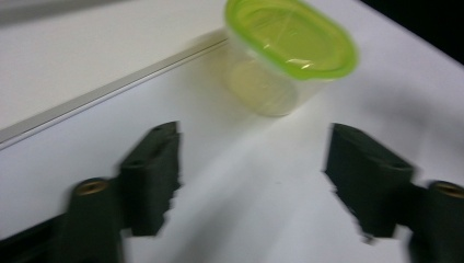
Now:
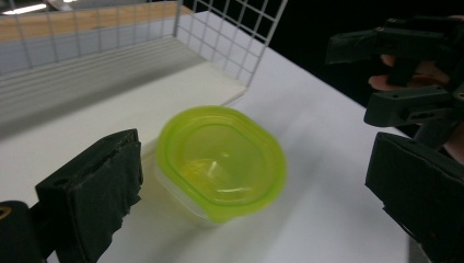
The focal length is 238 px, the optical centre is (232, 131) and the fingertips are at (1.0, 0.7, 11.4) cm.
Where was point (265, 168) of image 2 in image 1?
[333, 51]
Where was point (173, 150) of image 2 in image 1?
[241, 16]
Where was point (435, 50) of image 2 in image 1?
out of view
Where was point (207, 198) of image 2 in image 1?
[282, 60]
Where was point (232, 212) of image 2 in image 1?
[311, 74]
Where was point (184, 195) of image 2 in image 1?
[258, 55]
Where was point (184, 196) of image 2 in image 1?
[258, 56]
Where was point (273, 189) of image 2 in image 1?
[346, 64]
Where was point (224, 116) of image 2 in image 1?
[287, 2]
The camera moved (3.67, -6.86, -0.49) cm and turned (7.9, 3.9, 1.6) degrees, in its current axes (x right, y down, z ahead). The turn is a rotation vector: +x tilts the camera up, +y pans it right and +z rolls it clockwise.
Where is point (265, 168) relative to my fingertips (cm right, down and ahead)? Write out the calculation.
Match in image 1: (333, 51)
Lens distortion: small
With the camera's turn undone = (333, 51) rotated by (-7.9, -3.9, -1.6) degrees = (310, 85)
Shift in y = 85 - 168 = -83 px
Pixels from centre = 85 - 131 = -46 px
Depth = (focal length * move down - pixels from centre * move ahead) / shift = (238 * (-6.86) - (-46) * (-0.49)) / (-83) = (-1632.68 - 22.54) / (-83) = -1655.22 / (-83) = 19.9 cm
Right of the camera = (x - centre x) * depth / focal length = (265 - 232) * 19.9 / 238 = 2.8 cm
Down from the camera = (y - centre y) * depth / focal length = (168 - 131) * 19.9 / 238 = 3.1 cm
Offset = (right, down, depth) - fingertips = (2.8, 3.1, 19.9) - (1.0, 0.7, 11.4) = (1.8, 2.4, 8.5) cm
Would the fingertips close on that exact spot? no
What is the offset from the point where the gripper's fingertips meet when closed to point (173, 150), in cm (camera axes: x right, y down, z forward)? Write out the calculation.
Match in image 1: (241, 16)
Lens distortion: small
With the camera's turn undone = (241, 16) rotated by (-7.9, -3.9, -1.6) degrees = (222, 54)
Shift in y = 54 - 150 = -96 px
Pixels from centre = 54 - 131 = -77 px
Depth = (focal length * move down - pixels from centre * move ahead) / shift = (238 * (-6.86) - (-77) * (-0.49)) / (-96) = (-1632.68 - 37.73) / (-96) = -1670.41 / (-96) = 17.4 cm
Right of the camera = (x - centre x) * depth / focal length = (173 - 232) * 17.4 / 238 = -4.3 cm
Down from the camera = (y - centre y) * depth / focal length = (150 - 131) * 17.4 / 238 = 1.4 cm
Offset = (right, down, depth) - fingertips = (-4.3, 1.4, 17.4) - (1.0, 0.7, 11.4) = (-5.3, 0.7, 6.0) cm
Would the fingertips close on that exact spot? no
